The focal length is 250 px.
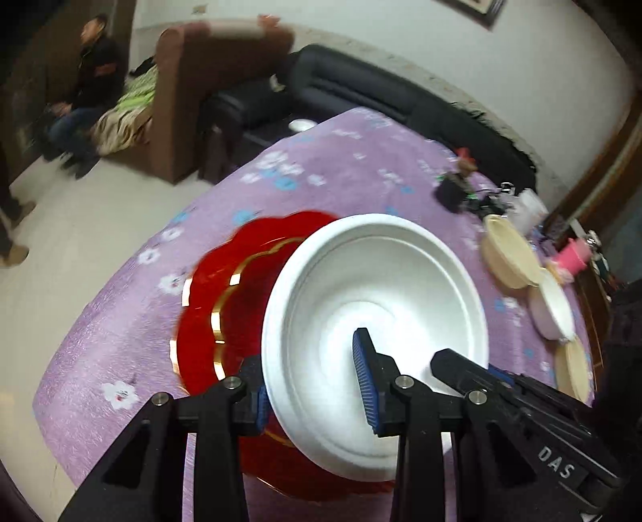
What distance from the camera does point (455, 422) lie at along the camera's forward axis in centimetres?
6.3

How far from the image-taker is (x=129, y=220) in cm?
97.2

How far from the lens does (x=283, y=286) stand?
9.1cm

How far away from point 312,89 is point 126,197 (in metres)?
1.233

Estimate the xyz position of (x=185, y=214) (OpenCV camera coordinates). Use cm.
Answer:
(-12.6, -5.3, 20.3)

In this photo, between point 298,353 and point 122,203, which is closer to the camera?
point 298,353

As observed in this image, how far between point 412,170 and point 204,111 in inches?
43.04

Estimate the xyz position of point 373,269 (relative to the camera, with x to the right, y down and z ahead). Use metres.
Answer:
(0.030, -0.001, 0.137)

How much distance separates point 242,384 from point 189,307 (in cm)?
6.6

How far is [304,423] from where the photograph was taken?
0.077 meters

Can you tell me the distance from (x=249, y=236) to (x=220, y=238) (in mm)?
49

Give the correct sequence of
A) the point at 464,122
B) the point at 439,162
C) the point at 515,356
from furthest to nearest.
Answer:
the point at 464,122
the point at 439,162
the point at 515,356

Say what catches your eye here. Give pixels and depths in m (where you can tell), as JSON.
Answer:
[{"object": "white bowl", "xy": [554, 305]}, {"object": "white plate", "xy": [373, 321], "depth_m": 0.142}, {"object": "pink container", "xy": [576, 257]}, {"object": "purple flowered tablecloth", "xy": [341, 169], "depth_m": 0.321}]

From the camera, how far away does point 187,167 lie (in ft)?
3.839

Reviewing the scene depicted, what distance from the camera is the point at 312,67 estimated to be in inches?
43.04

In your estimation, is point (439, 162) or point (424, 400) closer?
point (424, 400)

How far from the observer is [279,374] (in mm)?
79

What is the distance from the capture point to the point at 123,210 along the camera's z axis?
38.84 inches
